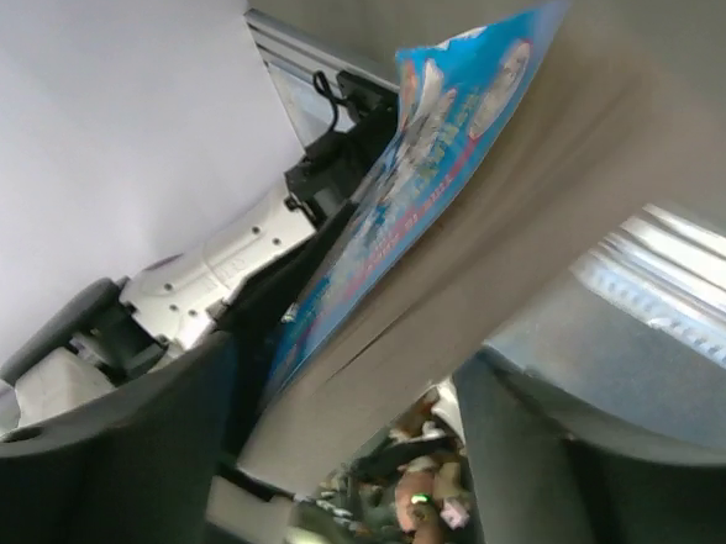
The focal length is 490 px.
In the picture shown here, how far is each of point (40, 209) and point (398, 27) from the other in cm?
50.9

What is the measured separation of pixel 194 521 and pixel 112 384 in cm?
43.2

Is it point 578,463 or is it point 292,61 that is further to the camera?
point 292,61

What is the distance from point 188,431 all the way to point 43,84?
61.0 cm

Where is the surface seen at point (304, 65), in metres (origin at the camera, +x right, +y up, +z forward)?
(-0.074, 0.261, 0.610)

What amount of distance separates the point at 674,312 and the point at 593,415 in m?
0.368

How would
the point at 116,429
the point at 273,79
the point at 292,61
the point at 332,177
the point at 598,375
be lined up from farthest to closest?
the point at 273,79 → the point at 292,61 → the point at 598,375 → the point at 332,177 → the point at 116,429

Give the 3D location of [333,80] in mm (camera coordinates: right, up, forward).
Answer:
(-35, 228, 575)

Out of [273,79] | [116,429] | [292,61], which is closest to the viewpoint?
[116,429]

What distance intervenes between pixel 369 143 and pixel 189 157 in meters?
0.357

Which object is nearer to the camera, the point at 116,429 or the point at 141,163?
the point at 116,429

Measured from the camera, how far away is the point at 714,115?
258 millimetres

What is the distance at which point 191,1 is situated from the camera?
0.600 meters

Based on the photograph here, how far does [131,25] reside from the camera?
572 mm

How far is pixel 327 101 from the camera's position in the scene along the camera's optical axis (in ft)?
2.046

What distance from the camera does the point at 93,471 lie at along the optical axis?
2.48 inches

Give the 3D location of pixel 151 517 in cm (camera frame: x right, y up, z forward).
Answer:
(-3.6, -4.2, 8.1)

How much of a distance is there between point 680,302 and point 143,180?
660 millimetres

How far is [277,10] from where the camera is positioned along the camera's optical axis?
57.1 centimetres

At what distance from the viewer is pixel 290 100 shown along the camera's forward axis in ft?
2.392

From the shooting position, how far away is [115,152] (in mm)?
640

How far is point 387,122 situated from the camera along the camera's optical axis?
48.7cm

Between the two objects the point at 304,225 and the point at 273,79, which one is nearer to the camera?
the point at 304,225
